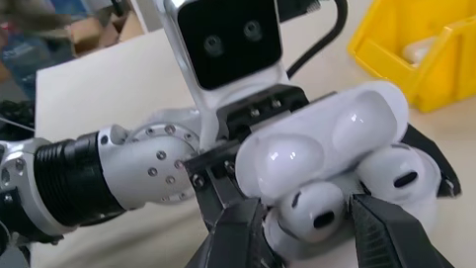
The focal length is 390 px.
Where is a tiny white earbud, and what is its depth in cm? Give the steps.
Pixel: (313, 210)
Edges: (283, 228), (344, 197)
Apparent size = √((344 - 283)² + (228 - 197)²) = 68 px
True size ≈ 2.0 cm
Depth = focal length · true size / apparent size = 390 · 2.0 / 68 = 11.5 cm
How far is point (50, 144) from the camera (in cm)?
25.4
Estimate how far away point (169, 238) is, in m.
0.30
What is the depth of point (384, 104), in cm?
11.6
